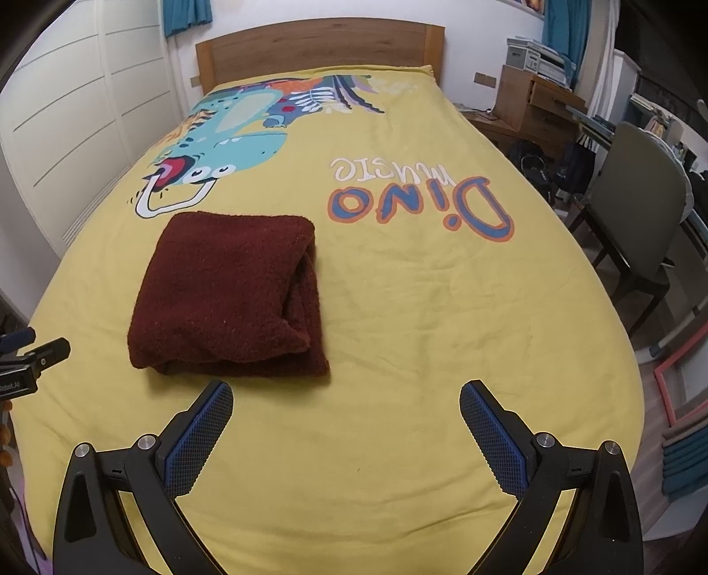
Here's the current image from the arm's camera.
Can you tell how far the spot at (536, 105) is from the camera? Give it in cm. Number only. 99.0
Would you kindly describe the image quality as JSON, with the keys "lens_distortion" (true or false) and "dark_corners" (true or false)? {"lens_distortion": true, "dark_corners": true}
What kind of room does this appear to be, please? A bedroom
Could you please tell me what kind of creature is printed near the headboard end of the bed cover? It is a light blue cartoon dinosaur-like creature with its mouth open.
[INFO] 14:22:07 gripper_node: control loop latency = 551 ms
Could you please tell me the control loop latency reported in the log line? The reported control loop latency is 551 ms.
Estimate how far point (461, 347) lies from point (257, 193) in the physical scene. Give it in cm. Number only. 45.6
